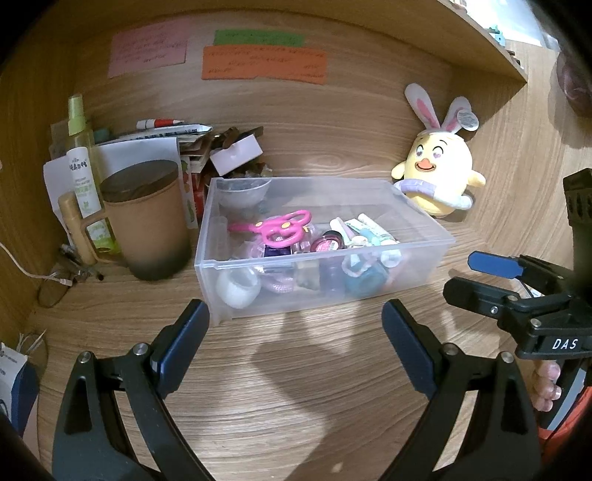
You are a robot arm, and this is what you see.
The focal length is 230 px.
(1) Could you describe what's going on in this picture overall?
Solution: A wood-grain desk surface with a curved back panel holds a clear plastic box of assorted small items, with a lidded mug, a spray bottle and papers on the left and a plush toy on the right. Sticky notes are stuck to the back panel. Dark gripper jaws reach in from the bottom, and another gripper-like device with a hand near it is at the right edge.
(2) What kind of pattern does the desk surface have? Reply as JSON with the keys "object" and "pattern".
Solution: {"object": "desk surface", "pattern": "wood grain"}
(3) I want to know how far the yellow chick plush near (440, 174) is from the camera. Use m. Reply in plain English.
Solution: 0.344 metres or so.
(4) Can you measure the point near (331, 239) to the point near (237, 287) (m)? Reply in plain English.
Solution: Close to 0.124 metres.
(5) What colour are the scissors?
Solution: Bright pink
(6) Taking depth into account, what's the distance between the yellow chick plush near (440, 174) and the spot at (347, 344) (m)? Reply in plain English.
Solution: Somewhere around 0.344 metres.
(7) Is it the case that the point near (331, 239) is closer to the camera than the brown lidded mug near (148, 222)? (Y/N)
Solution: N.
